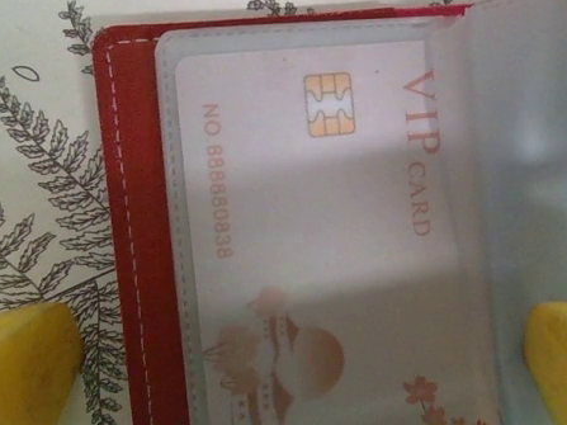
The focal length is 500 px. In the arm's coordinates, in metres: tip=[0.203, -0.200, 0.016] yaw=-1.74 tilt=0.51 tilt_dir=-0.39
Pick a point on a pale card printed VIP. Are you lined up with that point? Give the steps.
Pale card printed VIP: at (316, 204)
Spot straight below the gripper: (316, 322)
Offset right in the image ≈ -0.001 m
Offset up in the image ≈ 0.022 m
Image right, in the arm's axes = (cos(yaw), sin(yaw)) = (cos(-1.74), sin(-1.74)) = (-0.168, -0.986)
Image up, in the arm's axes = (-sin(yaw), cos(yaw)) = (0.986, -0.168)
Move = offset right · image right + offset up · image up = -0.001 · (-0.168, -0.986) + 0.022 · (0.986, -0.168) = (0.022, -0.003) m
Goal = tip + move = (0.203, -0.200) + (0.022, -0.003) = (0.225, -0.203) m
Length of the move = √(0.022² + (-0.003)²) = 0.022 m
Lined up (within 0.02 m)? 0.022 ≥ 0.02, so no
